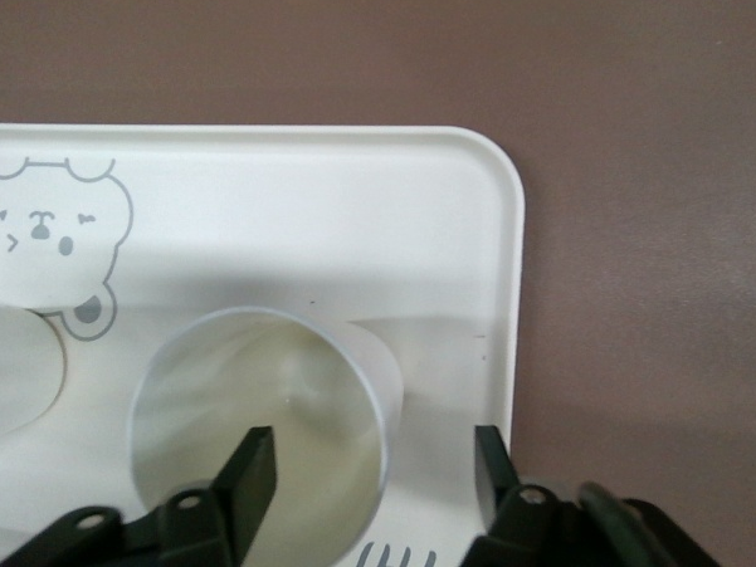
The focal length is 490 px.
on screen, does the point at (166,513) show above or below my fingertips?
Below.
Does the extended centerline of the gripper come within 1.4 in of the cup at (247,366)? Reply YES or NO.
NO.
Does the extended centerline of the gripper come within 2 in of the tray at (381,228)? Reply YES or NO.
NO.
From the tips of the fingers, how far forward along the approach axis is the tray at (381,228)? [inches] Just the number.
2.2
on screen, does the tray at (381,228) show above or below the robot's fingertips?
Above.
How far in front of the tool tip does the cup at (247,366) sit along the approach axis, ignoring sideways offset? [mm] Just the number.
37
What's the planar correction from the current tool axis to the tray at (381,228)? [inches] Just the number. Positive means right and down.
(0.1, -2.8)
